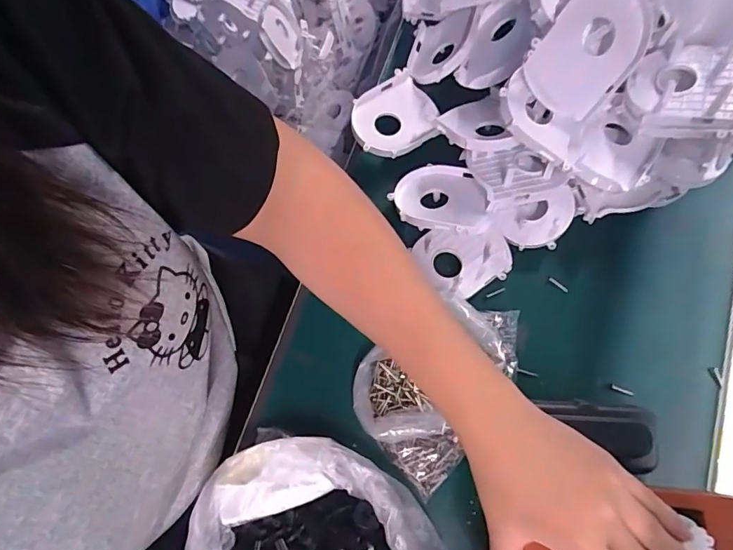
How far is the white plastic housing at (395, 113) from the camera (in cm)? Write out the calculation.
Endpoints: (357, 142), (426, 94)
Real size ≈ 7.5 cm
Apparent size = sqrt((426 - 357)^2 + (142 - 94)^2) = 84 px
Focal length ≈ 460 px
Depth = focal length * real size / apparent size = 460 * 7.5 / 84 = 41.1 cm
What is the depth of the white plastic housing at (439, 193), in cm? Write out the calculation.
Endpoints: (389, 197), (486, 197)
Real size ≈ 7.9 cm
Apparent size = 486 - 389 = 97 px
Depth = focal length * real size / apparent size = 460 * 7.9 / 97 = 37.5 cm
